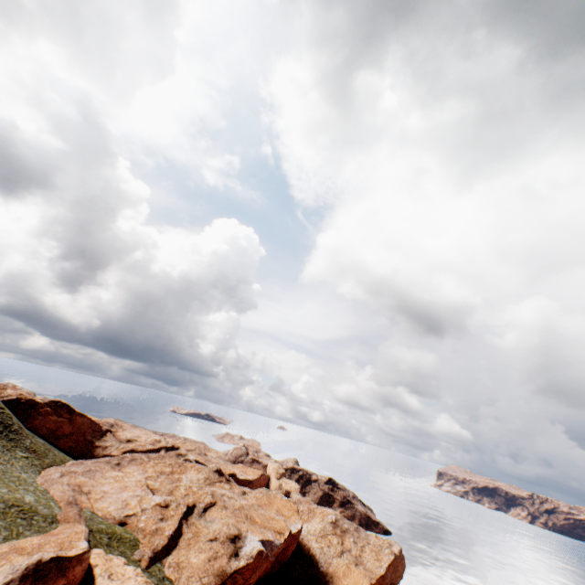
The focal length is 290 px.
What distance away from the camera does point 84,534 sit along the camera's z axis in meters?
26.2

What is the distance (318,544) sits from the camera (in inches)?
2218

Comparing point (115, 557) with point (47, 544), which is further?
point (115, 557)

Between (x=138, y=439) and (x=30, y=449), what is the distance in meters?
37.2

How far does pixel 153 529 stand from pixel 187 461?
105 feet

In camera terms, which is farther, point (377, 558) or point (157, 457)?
point (157, 457)

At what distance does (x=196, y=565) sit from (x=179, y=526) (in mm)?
6395

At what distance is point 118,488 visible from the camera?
41062 millimetres

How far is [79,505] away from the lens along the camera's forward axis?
33812 millimetres

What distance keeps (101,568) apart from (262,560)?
17.0m

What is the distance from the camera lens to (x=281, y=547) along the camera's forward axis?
38.7 m

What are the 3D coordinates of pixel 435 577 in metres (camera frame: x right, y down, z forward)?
(32.64, 64.98, 66.75)

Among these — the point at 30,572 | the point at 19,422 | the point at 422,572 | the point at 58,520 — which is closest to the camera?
the point at 30,572

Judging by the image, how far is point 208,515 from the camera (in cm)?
4131

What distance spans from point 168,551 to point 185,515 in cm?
599

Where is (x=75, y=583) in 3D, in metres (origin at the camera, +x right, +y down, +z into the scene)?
(-15.77, 21.15, 21.25)

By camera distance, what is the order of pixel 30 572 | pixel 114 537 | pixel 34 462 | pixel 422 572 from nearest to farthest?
pixel 30 572
pixel 114 537
pixel 34 462
pixel 422 572

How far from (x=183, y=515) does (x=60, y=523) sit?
1465 cm

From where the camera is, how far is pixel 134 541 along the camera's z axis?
31922mm

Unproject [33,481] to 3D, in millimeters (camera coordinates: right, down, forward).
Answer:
(-31423, 22888, 35469)

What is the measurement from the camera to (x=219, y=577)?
3042cm

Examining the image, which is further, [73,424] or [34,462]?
[73,424]

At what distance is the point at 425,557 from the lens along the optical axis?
76625 millimetres
